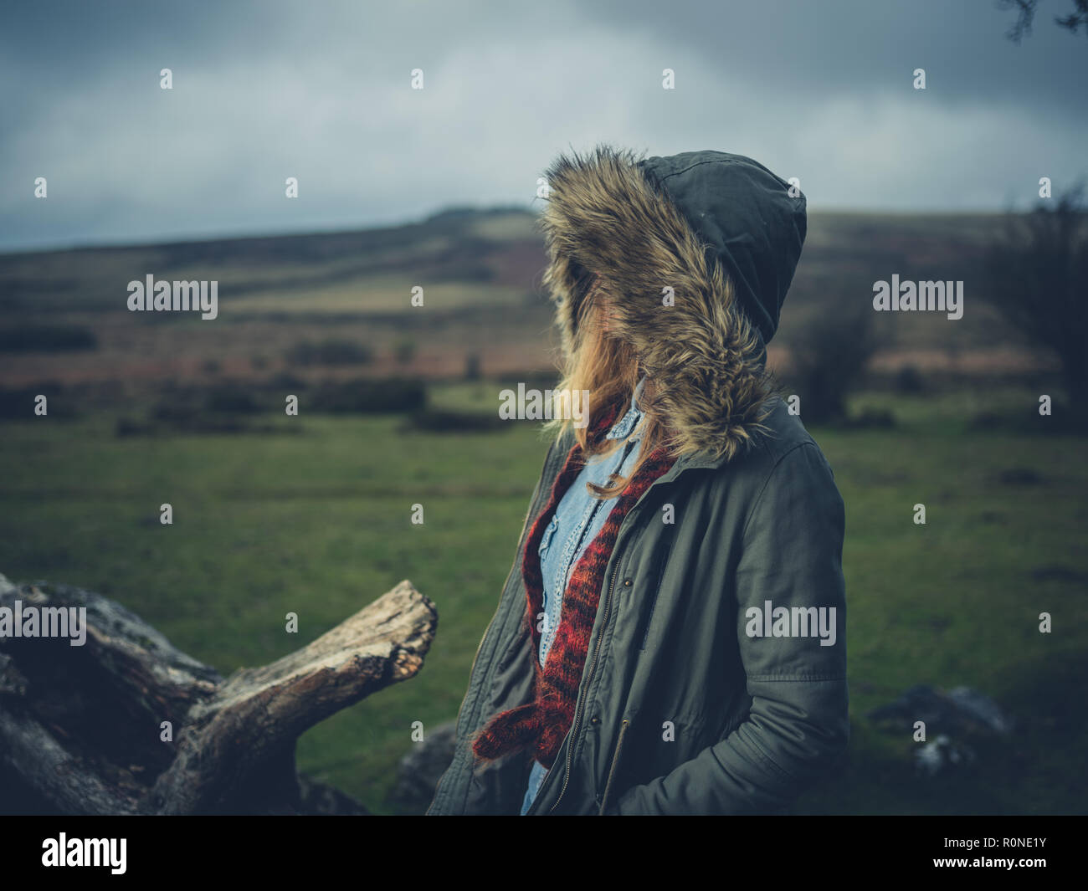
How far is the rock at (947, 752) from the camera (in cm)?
453.1
